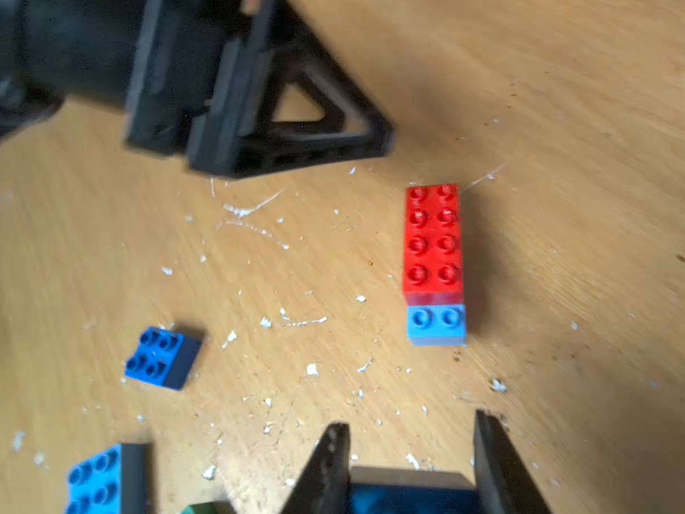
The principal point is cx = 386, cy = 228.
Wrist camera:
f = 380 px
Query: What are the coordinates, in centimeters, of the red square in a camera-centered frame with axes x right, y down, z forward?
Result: (1.9, -0.1, 21.3)
